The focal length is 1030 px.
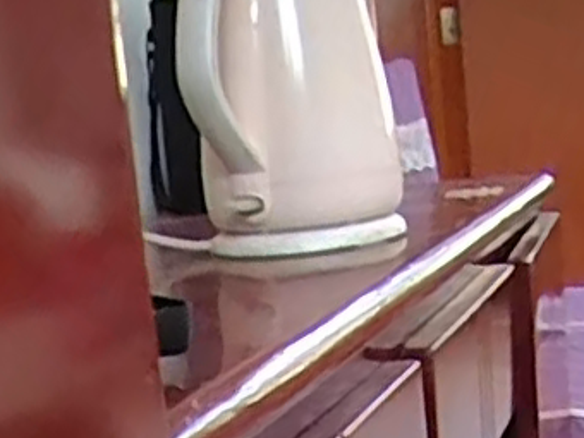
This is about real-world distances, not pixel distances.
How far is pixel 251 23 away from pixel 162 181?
535mm

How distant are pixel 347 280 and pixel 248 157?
112 mm

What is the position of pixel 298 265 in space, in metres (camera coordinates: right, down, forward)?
(0.004, 0.033, 0.724)

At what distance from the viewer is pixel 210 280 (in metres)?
0.759

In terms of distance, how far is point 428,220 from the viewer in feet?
3.485

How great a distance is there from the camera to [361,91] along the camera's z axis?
78.7 centimetres

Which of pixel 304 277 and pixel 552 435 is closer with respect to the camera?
pixel 304 277

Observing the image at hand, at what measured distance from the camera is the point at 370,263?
71.9 centimetres

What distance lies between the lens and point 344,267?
0.708 m

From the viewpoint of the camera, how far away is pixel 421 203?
3.374ft

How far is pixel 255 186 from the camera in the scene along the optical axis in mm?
723

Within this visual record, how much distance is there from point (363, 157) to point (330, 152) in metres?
0.028

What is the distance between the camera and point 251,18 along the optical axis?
743 millimetres

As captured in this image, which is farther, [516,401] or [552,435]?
[552,435]

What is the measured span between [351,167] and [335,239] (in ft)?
0.220

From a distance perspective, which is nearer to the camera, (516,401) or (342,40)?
(342,40)

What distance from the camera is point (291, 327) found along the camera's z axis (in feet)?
2.541

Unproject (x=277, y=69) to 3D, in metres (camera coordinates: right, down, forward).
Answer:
(-0.011, -0.108, 0.751)

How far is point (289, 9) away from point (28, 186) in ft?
4.848

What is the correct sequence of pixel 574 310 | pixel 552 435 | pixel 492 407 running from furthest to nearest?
pixel 574 310 → pixel 552 435 → pixel 492 407

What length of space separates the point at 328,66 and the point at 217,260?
0.586 ft

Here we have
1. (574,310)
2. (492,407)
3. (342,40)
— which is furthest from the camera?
(574,310)

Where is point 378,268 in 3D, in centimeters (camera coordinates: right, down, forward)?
(6.1, 3.5, 72.5)
